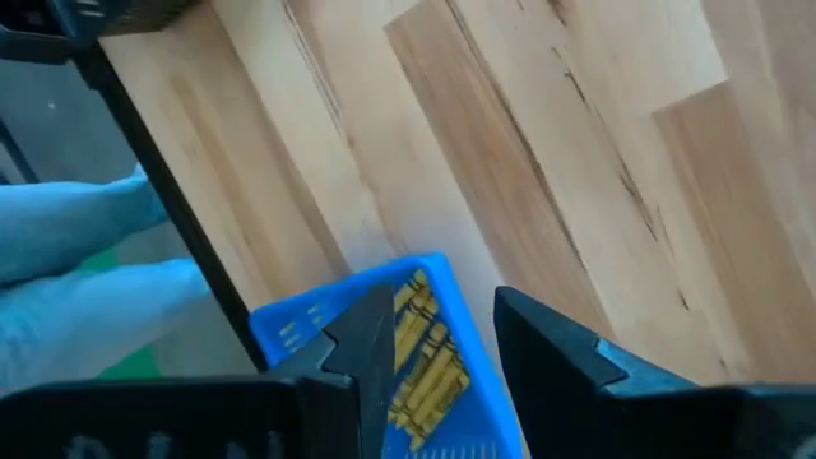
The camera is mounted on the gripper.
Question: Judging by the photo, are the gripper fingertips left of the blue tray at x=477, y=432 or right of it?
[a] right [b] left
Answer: b

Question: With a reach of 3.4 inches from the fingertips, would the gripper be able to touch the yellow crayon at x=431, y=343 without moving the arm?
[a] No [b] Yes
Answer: a

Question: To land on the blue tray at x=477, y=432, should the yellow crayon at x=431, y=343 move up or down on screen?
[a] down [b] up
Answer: a

